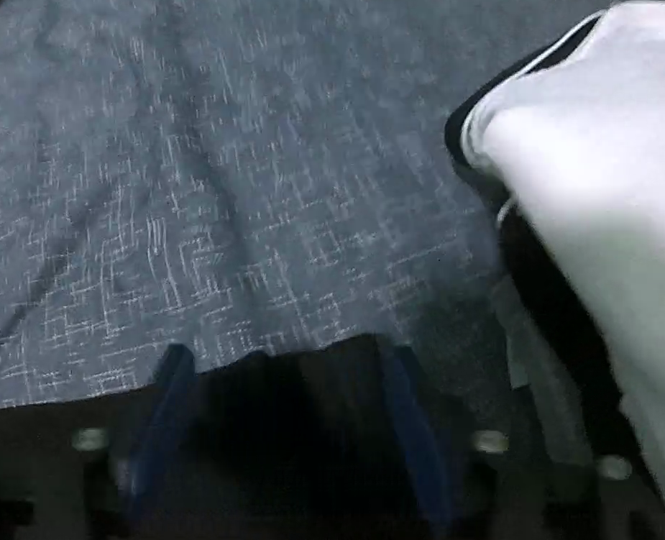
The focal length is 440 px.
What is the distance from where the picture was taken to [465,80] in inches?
9.05

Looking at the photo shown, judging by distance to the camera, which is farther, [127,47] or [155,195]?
[127,47]

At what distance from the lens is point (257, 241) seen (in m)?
0.21

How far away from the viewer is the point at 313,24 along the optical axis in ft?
0.85

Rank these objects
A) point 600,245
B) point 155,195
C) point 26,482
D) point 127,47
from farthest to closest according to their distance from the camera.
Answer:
point 127,47, point 155,195, point 600,245, point 26,482

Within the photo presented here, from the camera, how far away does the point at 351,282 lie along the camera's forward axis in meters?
0.20

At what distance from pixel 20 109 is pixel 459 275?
0.31 metres

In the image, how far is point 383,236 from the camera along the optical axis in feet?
0.67

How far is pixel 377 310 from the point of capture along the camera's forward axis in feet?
0.63

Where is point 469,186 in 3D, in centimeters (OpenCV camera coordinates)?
(6.8, -4.0, 20.9)

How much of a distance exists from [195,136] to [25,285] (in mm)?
127

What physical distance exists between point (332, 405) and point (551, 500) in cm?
10.7

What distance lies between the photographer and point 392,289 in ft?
0.64

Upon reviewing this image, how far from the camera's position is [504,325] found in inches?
6.58

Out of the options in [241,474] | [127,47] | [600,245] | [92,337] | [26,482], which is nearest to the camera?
[26,482]

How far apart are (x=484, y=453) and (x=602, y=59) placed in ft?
0.43

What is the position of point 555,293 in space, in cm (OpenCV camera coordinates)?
(7.4, 0.9, 13.4)

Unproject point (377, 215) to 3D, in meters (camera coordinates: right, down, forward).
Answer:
(0.022, -0.026, 0.208)

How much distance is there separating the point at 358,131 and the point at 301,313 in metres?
0.10

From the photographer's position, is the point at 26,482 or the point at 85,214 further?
the point at 85,214

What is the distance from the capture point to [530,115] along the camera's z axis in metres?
0.11

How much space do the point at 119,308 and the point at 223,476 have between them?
0.309 feet

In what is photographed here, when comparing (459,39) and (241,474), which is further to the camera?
(459,39)
